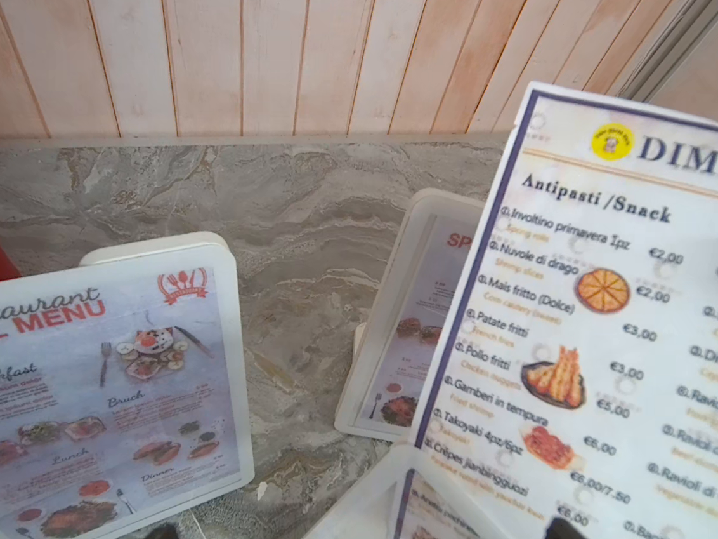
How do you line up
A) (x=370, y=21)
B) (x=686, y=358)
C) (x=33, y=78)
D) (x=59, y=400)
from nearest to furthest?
(x=686, y=358), (x=59, y=400), (x=33, y=78), (x=370, y=21)

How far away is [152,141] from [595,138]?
0.471m

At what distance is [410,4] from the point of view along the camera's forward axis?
19.56 inches

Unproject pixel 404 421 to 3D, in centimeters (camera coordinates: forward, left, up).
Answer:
(34.9, -3.8, -12.0)

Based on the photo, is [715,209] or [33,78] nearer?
[715,209]

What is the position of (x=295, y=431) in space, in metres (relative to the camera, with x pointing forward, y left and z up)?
(0.354, 0.053, -0.129)

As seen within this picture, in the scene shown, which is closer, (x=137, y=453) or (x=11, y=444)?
(x=11, y=444)

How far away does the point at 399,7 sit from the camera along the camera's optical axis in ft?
1.628

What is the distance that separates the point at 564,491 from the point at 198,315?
0.555 feet

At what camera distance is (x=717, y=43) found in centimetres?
59.4

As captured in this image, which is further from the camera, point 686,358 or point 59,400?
point 59,400

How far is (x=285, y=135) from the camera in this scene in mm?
571

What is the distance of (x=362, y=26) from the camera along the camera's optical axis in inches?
19.64

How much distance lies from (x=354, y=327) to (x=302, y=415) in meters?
0.097

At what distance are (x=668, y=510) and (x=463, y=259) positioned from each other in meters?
0.151

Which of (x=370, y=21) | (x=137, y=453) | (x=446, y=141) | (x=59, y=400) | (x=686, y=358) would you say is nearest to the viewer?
(x=686, y=358)

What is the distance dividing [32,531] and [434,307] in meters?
0.272

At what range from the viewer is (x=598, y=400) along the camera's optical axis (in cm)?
15.1

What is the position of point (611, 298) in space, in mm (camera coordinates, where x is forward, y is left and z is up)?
(151, -90, -10)

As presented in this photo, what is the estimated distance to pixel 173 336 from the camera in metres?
0.204

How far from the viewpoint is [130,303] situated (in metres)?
0.183

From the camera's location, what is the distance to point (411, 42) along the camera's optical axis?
20.93 inches

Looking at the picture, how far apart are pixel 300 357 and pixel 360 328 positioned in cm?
6.3
